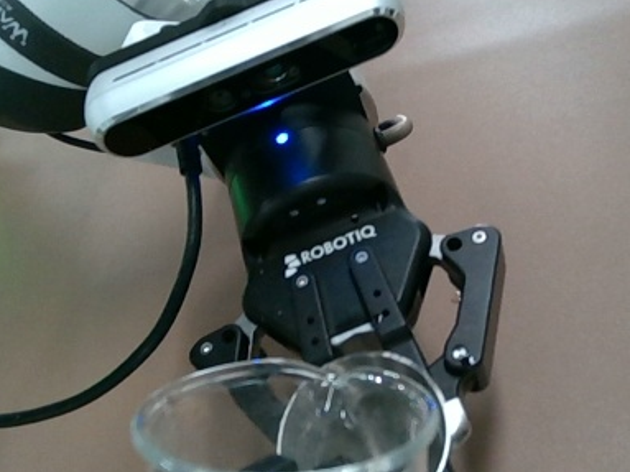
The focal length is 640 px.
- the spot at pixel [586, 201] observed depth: 14.2 inches
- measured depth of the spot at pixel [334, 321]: 9.3 inches
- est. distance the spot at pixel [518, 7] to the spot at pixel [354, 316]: 14.9 inches
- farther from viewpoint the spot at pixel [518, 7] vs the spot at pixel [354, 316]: the spot at pixel [518, 7]
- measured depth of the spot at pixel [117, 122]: 8.6 inches
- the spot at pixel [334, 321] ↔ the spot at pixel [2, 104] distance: 7.3 inches
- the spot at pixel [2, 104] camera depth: 11.7 inches
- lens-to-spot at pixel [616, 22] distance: 17.8 inches
